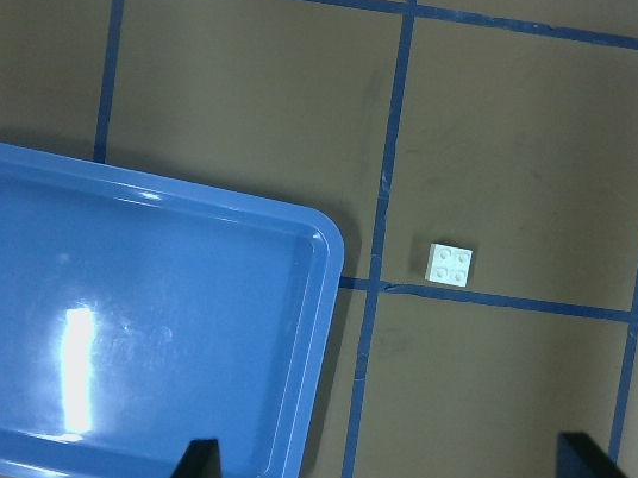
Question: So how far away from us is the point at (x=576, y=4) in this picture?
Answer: 47.2 cm.

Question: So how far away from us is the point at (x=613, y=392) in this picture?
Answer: 48.5 cm.

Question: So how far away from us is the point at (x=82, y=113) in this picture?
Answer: 47.9 cm.

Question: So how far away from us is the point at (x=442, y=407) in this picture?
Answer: 48.7 cm.

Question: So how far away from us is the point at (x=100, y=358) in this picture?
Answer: 48.6 cm.

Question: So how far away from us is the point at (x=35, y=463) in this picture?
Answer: 46.1 cm.

